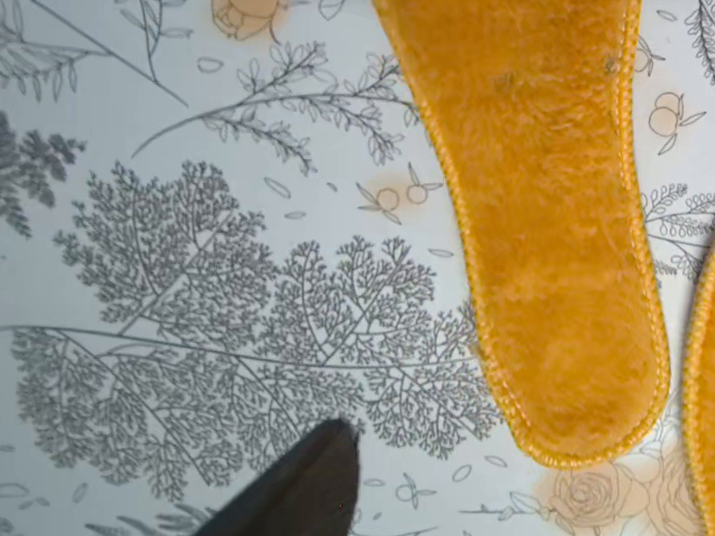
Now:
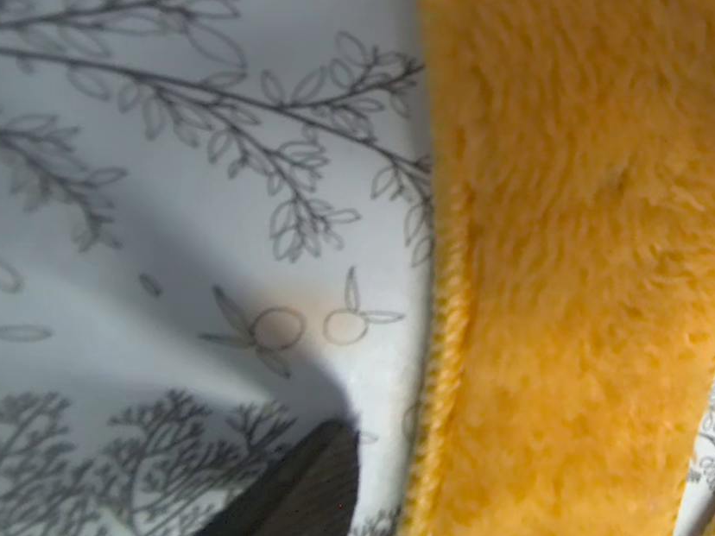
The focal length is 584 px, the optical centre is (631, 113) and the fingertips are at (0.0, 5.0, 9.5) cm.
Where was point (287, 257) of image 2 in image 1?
[380, 163]
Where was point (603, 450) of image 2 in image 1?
[566, 238]
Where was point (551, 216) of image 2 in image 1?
[471, 105]
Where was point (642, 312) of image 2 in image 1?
[551, 148]
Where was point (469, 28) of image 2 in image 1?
[401, 31]
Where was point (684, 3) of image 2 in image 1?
out of view
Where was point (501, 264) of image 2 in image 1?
[455, 135]
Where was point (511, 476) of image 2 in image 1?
[513, 256]
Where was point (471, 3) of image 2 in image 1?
[399, 19]
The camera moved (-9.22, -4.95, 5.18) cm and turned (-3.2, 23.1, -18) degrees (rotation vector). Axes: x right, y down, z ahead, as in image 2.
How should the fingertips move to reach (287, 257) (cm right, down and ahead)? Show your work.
Match in image 1: (380, 163)
Lens distortion: small
Without the rotation = (380, 163) rotated by (3.2, -23.1, 18) degrees = (24, -11)
Shift in y = -11 − 257 = -268 px
Pixels from centre = -11 − 113 = -124 px
Depth = (focal length × move down − pixels from centre × move ahead) / shift = (584 × (-4.95) − (-124) × 5.18) / (-268) = (-2890.8 − (-642.32)) / (-268) = -2248.48 / (-268) = 8.4 cm
Right of the camera = (x − centre x) × depth / focal length = (287 − 631) × 8.4 / 584 = -4.9 cm
Down from the camera = (y − centre y) × depth / focal length = (257 − 113) × 8.4 / 584 = 2.1 cm
Offset = (right, down, depth) − fingertips = (-4.9, 2.1, 8.4) − (0.0, 5.0, 9.5) = (-4.9, -2.9, -1.1) cm
If I closed now, would that point be between the fingertips? no
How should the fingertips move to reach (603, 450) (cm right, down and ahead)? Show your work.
Match in image 1: (566, 238)
Lens distortion: small
Without the rotation = (566, 238) rotated by (3.2, -23.1, 18) degrees = (269, 150)
Shift in x = 269 − 603 = -334 px
Pixels from centre = 269 − 631 = -362 px
Depth = (focal length × move right − pixels from centre × move ahead) / shift = (584 × (-9.22) − (-362) × 5.18) / (-334) = (-5384.48 − (-1875.16)) / (-334) = -3509.32 / (-334) = 10.5 cm
Right of the camera ≈ -0.5 cm
Down from the camera ≈ 5.7 cm
Offset = (right, down, depth) − fingertips = (-0.5, 5.7, 10.5) − (0.0, 5.0, 9.5) = (-0.5, 0.7, 1.0) cm
If I closed now, would that point be between the fingertips? maybe
